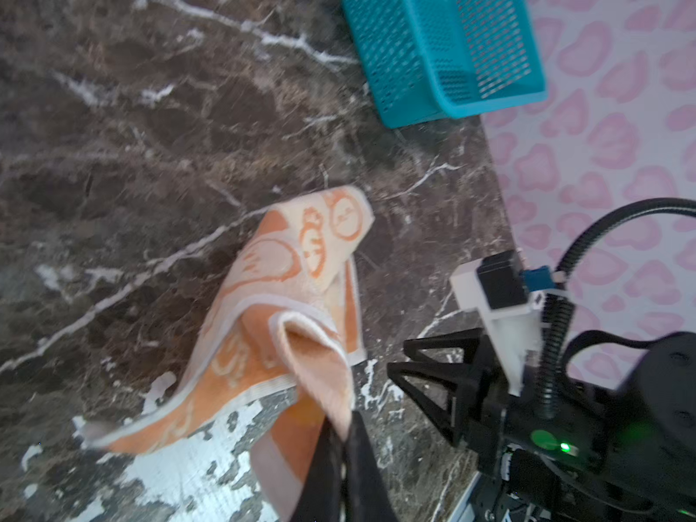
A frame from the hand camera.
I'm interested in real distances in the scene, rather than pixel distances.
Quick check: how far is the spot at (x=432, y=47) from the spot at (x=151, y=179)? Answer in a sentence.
The straight-line distance between the spot at (x=432, y=47) and the spot at (x=151, y=179) is 47.9 cm.
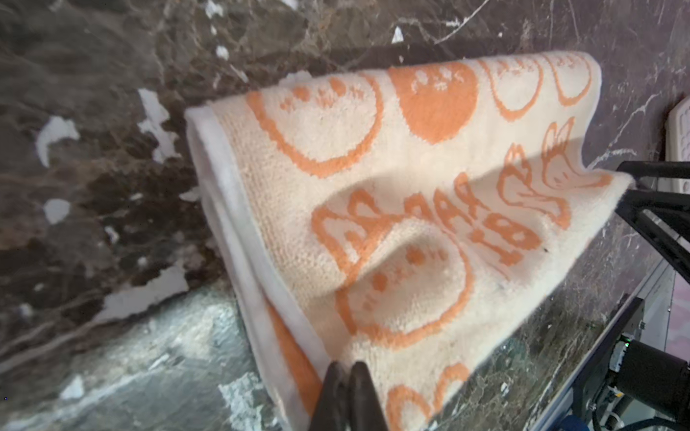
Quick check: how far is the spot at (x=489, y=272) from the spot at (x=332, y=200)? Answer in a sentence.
The straight-line distance between the spot at (x=489, y=272) and the spot at (x=332, y=200) is 7.7 cm.
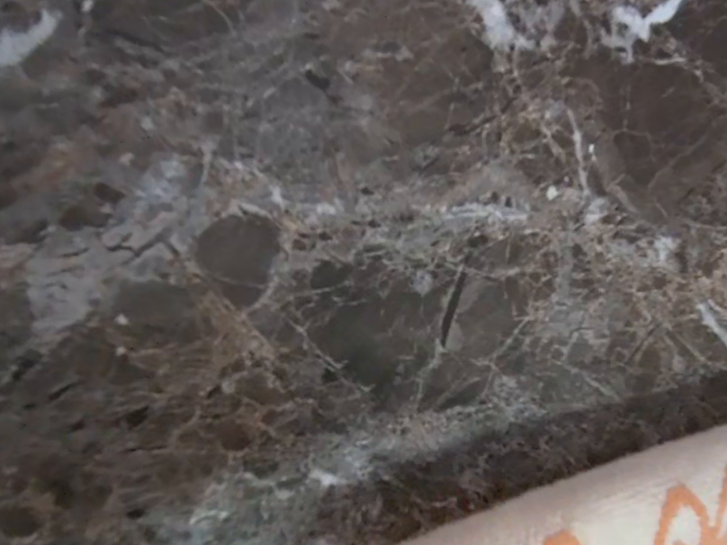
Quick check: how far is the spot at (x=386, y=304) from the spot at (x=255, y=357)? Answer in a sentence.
The straight-line distance between the spot at (x=386, y=304) and the spot at (x=255, y=357) is 3.1 cm.
